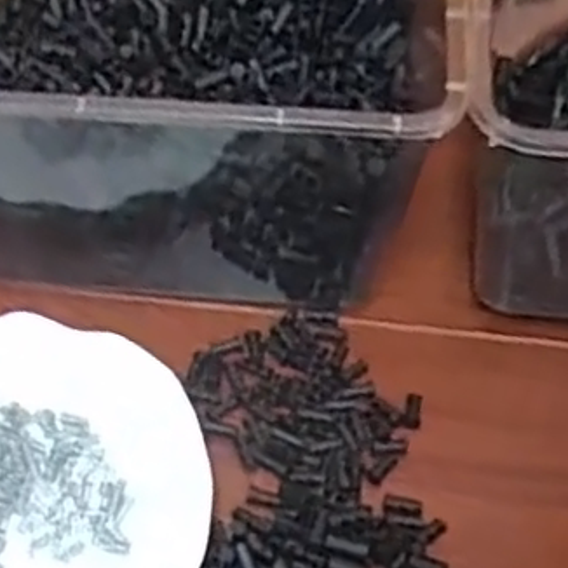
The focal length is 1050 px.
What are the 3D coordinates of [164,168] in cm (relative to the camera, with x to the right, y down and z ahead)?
(-6.2, -5.9, 54.0)

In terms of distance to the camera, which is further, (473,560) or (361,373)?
(361,373)

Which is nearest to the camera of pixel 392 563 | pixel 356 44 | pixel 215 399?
pixel 392 563

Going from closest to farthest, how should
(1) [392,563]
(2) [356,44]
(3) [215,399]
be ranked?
(1) [392,563], (3) [215,399], (2) [356,44]

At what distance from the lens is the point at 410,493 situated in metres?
0.471

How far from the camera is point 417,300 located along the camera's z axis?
1.756 feet

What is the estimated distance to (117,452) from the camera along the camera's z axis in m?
0.472

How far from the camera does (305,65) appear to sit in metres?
0.568

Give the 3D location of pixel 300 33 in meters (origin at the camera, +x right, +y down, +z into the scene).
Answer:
(0.008, -0.134, 0.578)

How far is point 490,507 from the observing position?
0.468m

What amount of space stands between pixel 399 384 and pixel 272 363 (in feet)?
0.201

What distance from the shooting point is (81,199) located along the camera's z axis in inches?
21.21

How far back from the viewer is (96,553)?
0.443m

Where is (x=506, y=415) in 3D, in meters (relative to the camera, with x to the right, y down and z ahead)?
(0.103, 0.062, 0.497)

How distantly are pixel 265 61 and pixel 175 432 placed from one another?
0.215 m

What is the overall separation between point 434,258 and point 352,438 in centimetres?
12.1

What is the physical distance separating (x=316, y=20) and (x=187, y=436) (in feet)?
0.816

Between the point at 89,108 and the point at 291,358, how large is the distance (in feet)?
0.538

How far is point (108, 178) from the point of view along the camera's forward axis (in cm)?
53.8

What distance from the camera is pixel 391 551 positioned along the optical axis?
0.445 meters

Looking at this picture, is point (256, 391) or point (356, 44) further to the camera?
point (356, 44)

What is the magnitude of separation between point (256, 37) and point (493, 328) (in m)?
0.201
